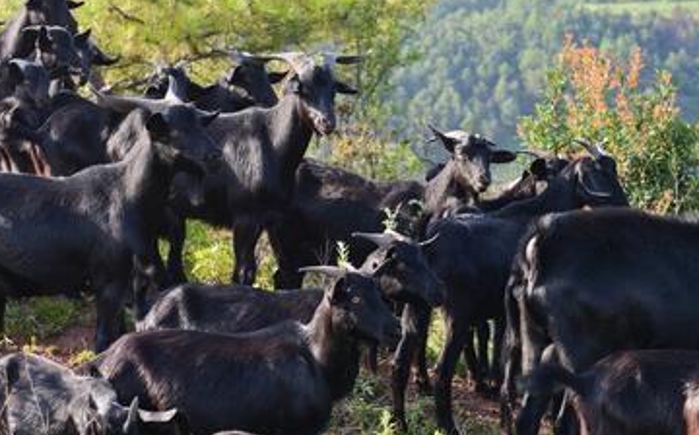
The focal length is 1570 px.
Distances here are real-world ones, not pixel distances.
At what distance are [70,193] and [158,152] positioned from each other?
0.57 m

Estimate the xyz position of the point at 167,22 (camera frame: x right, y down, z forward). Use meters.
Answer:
(-1.77, -1.91, 15.34)

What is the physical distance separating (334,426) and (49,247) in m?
2.01

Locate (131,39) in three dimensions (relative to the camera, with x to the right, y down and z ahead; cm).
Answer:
(-215, -175, 1544)

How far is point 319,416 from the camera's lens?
8017 mm

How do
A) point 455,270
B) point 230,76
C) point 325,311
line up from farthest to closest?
point 230,76
point 455,270
point 325,311

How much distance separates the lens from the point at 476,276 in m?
9.55

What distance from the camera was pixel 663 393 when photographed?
7.59m

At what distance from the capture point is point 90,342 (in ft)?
34.0

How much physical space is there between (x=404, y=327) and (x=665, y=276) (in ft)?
5.16

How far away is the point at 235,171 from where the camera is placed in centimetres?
1068

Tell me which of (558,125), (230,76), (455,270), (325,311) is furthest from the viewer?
(558,125)

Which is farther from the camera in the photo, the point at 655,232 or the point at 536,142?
the point at 536,142

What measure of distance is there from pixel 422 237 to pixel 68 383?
3641 mm

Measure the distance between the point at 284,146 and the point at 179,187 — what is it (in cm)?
77

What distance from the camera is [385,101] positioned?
20.1 metres

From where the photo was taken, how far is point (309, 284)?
11.5m

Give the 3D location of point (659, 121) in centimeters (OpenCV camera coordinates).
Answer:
(284, -88, 1442)

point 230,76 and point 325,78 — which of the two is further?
point 230,76

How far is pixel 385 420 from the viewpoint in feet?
24.7

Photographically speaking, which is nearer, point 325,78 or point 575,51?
point 325,78

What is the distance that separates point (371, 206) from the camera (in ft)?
35.6

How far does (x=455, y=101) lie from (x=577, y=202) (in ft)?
198
